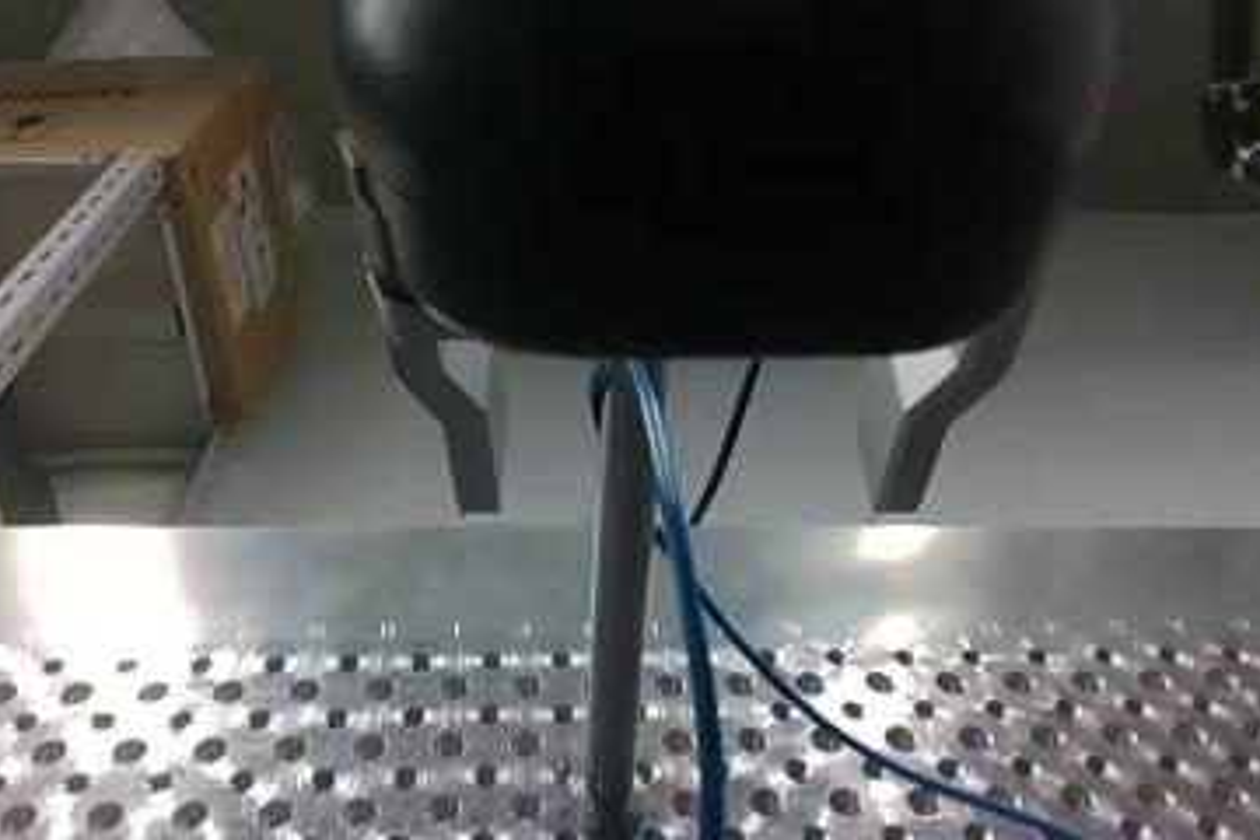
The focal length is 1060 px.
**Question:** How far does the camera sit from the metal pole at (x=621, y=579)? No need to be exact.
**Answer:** approx. 0.22 meters

